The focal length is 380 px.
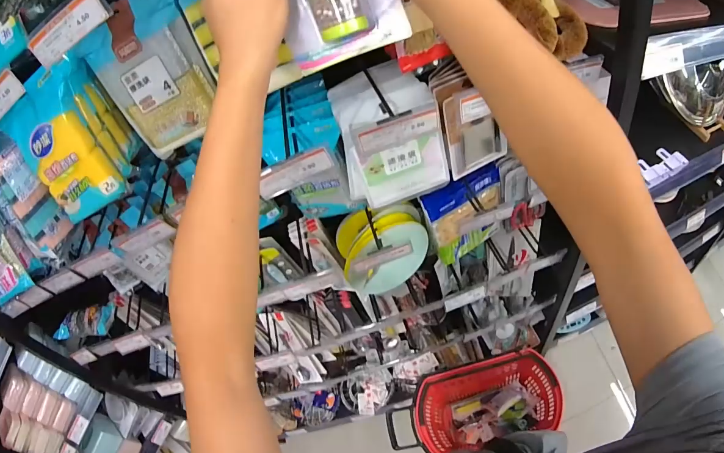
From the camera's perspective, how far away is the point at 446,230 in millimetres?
683

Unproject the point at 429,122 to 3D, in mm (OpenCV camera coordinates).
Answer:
(76, -119, 413)

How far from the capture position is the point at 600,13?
423 mm

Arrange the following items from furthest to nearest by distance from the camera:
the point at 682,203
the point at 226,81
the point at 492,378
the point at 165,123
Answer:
the point at 492,378, the point at 682,203, the point at 165,123, the point at 226,81

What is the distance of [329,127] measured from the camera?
507mm

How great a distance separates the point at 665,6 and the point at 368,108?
0.550m

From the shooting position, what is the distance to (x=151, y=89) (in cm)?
38.8

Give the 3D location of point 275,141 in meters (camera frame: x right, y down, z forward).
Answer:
(-0.135, -0.127, 0.554)

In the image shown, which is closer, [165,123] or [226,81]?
[226,81]

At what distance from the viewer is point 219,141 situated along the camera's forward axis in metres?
0.250

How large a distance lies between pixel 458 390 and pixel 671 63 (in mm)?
1244

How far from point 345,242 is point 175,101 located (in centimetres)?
41.3

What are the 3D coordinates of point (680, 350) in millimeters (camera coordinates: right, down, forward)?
(196, 85, 164)

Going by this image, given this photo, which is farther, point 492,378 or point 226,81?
point 492,378

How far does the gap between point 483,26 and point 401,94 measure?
287mm

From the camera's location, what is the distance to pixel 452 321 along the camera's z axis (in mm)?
1382

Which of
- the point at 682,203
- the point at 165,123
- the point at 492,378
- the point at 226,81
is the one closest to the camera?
the point at 226,81

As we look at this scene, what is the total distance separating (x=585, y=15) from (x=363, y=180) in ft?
1.392

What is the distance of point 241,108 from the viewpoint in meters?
0.250

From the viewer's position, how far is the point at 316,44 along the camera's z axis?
11.60 inches

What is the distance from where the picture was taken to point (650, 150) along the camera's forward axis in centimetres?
63.7

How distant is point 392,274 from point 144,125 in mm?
520
